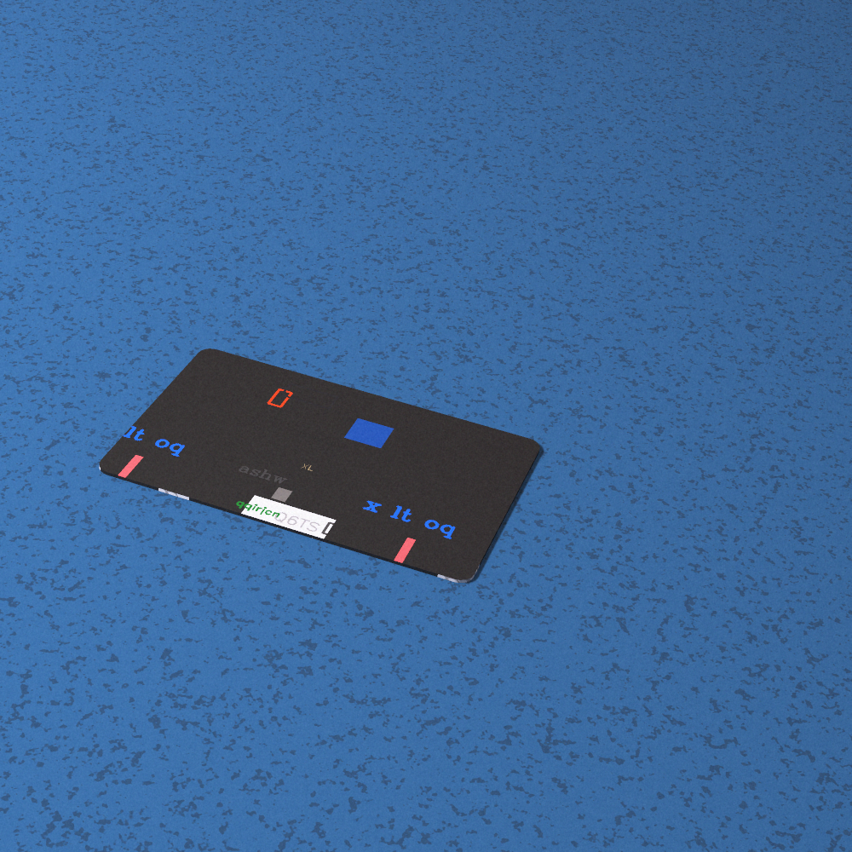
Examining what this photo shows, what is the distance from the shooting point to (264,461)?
35.9 centimetres

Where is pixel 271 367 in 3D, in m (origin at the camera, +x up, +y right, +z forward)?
(0.014, -0.037, 0.389)

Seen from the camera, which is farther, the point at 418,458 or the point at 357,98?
the point at 357,98

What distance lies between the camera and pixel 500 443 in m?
0.37

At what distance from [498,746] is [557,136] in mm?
259

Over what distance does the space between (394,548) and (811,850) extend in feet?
0.34

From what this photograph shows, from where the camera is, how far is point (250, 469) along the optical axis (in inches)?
14.02

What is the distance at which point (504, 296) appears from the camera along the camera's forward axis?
0.43m

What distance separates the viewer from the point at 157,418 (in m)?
0.37

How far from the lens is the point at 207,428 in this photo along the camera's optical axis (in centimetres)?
36.7

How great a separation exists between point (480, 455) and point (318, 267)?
89 mm

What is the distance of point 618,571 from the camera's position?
341 mm

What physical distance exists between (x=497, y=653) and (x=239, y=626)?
1.99 inches

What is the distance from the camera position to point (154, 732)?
0.961 feet

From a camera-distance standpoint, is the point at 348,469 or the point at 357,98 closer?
the point at 348,469

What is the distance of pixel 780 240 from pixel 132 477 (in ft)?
0.69

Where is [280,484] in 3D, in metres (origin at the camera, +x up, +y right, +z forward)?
(-0.013, -0.031, 0.353)

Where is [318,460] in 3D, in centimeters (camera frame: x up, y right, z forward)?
(-0.8, -2.4, 36.1)

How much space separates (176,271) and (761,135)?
0.679 feet

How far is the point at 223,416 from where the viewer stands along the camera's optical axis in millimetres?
371

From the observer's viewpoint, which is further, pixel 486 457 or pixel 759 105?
pixel 759 105
